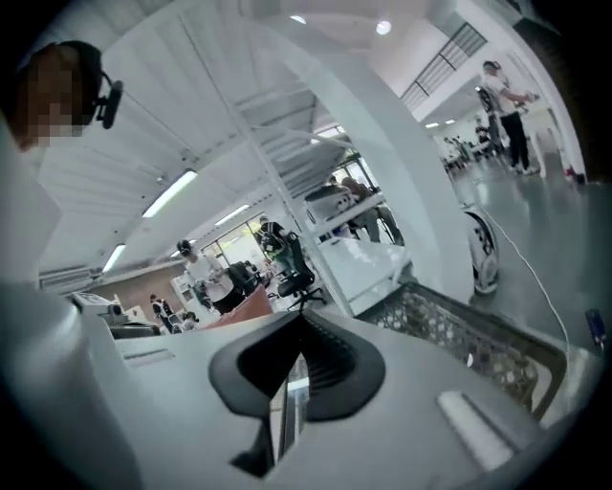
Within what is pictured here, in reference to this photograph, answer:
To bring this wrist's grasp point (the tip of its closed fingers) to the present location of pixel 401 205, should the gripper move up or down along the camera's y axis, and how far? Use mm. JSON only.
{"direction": "up", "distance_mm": 223}

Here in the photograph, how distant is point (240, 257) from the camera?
15.734ft

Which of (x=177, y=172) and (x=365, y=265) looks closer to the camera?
(x=365, y=265)

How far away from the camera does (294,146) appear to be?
1.365 metres

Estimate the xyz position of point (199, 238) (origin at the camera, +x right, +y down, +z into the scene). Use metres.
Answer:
(-3.759, -0.116, 4.648)

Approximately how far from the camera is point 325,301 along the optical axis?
1.919m

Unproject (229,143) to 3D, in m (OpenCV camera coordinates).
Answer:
(-1.168, -1.588, 1.930)

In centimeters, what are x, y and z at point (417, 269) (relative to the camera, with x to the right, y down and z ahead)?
(62.8, 15.1, 67.1)

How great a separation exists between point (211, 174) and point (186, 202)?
3.223 feet

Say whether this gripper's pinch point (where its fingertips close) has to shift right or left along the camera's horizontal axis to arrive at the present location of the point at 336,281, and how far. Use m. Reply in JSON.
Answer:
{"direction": "right", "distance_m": 0.175}

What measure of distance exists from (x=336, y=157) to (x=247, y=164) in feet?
8.518

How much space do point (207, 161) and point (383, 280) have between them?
2789mm

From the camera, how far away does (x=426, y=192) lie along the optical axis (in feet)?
1.524

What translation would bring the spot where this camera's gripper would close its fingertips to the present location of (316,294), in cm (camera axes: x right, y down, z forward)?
(22.0, 79.0, 215.3)

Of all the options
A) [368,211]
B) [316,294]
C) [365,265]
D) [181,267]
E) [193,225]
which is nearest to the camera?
[365,265]

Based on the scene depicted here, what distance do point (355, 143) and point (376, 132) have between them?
169 mm

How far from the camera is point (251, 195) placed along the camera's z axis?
167.35 inches

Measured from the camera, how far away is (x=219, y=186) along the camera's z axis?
3.071 meters

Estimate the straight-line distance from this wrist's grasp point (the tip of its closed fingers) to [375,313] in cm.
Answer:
56.6

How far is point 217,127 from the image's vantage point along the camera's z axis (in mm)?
1575

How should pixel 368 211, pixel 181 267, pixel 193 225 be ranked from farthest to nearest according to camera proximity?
pixel 181 267 > pixel 193 225 > pixel 368 211

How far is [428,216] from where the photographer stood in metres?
0.472

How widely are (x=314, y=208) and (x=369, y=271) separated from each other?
612 mm

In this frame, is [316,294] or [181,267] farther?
[181,267]

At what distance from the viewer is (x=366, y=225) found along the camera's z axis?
183.2 cm

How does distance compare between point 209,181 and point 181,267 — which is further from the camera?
point 181,267

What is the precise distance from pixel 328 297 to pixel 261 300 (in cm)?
120.7
